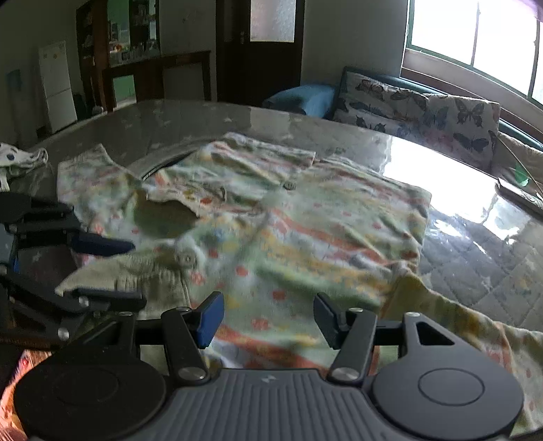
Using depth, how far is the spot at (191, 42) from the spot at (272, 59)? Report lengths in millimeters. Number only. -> 833
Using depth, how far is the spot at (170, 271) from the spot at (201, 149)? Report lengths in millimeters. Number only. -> 228
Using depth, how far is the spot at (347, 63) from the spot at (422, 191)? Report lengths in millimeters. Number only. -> 1764
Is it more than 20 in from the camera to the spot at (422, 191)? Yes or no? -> no
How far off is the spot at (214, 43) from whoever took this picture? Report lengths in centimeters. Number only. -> 195.3
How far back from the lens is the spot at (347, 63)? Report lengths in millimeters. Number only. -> 1609
